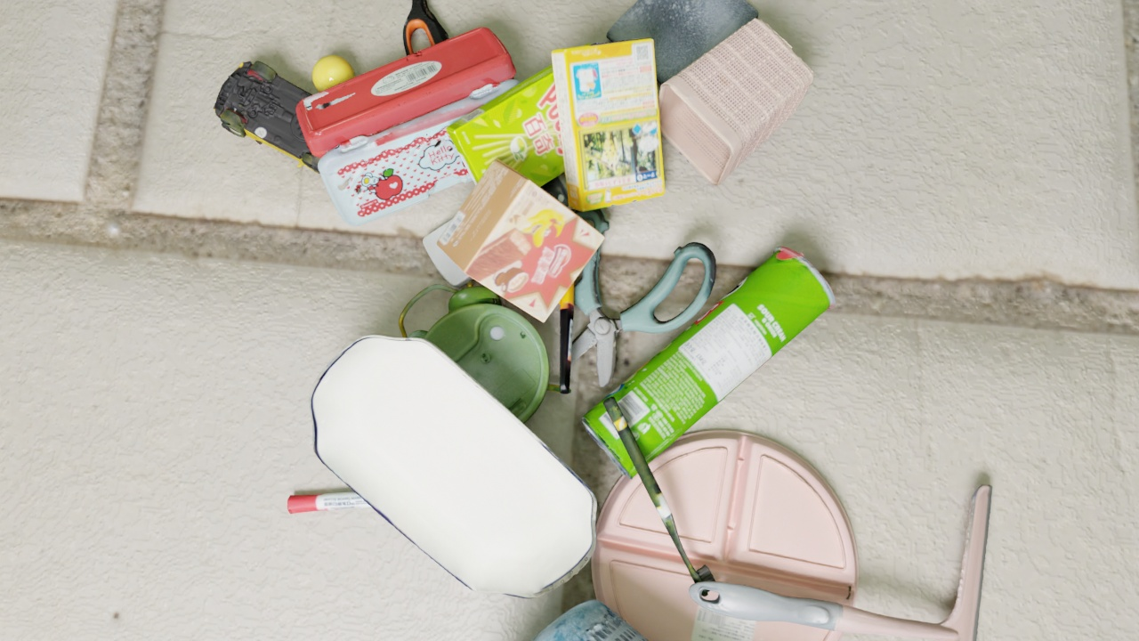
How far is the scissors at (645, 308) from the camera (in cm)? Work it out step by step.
Edge pixels: (600, 210), (600, 387)
Physical size across the view ≈ 15.8 cm
Size in the image = 387 − 210 = 177 px
Focal length ≈ 820 px
Depth = focal length × physical size / size in the image = 820 × 15.8 / 177 = 73.2 cm
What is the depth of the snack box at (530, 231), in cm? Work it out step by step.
Edge pixels: (463, 202), (574, 281)
Physical size across the view ≈ 11.7 cm
Size in the image = √((574 − 463)² + (281 − 202)²) = 136 px
Depth = focal length × physical size / size in the image = 820 × 11.7 / 136 = 70.5 cm
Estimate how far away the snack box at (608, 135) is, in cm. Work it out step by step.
Edge pixels: (601, 44), (619, 205)
Physical size across the view ≈ 14.3 cm
Size in the image = √((619 − 601)² + (205 − 44)²) = 162 px
Depth = focal length × physical size / size in the image = 820 × 14.3 / 162 = 72.4 cm
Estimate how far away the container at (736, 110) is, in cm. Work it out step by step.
Edge pixels: (676, 149), (788, 43)
Physical size across the view ≈ 14.0 cm
Size in the image = √((788 − 676)² + (149 − 43)²) = 154 px
Depth = focal length × physical size / size in the image = 820 × 14.0 / 154 = 74.5 cm
